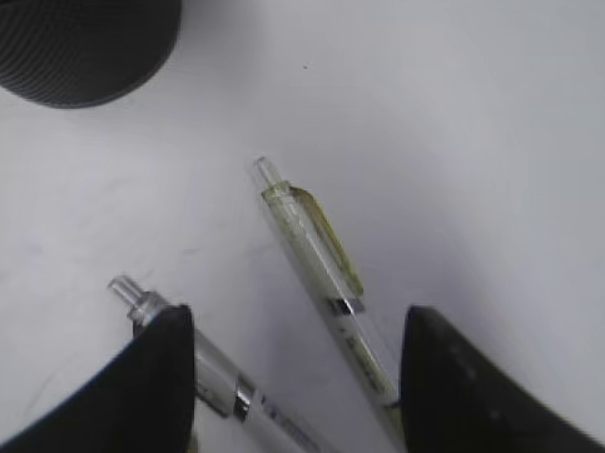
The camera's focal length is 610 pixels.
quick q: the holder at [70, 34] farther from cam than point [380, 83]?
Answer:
no
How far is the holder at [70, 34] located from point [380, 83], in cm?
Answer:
It comes to 11.7 cm.
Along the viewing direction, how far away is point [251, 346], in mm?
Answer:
218 mm.
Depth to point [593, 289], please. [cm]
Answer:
Estimated at 23.4 cm.
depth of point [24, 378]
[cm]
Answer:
The depth is 20.8 cm.
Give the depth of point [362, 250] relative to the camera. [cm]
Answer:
The camera is 22.4 cm from point [362, 250].
